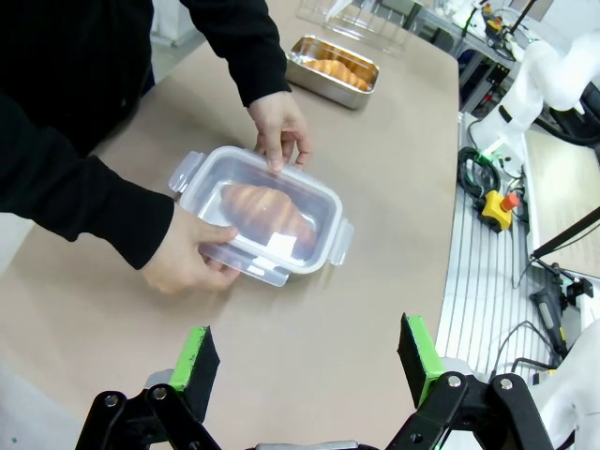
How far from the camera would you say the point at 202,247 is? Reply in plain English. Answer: The distance from the camera to the point at 202,247 is 38 centimetres.
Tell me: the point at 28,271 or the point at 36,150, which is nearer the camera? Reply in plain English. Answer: Weighing the point at 28,271 against the point at 36,150 for camera distance, the nearer is the point at 36,150.
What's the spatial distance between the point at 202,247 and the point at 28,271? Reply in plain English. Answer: In the real scene, the point at 202,247 and the point at 28,271 are separated by 26 centimetres, point to point.
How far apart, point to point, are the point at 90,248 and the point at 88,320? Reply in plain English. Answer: The point at 90,248 and the point at 88,320 sit about 10 centimetres from each other.
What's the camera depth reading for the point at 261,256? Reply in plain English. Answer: The depth of the point at 261,256 is 39 centimetres.
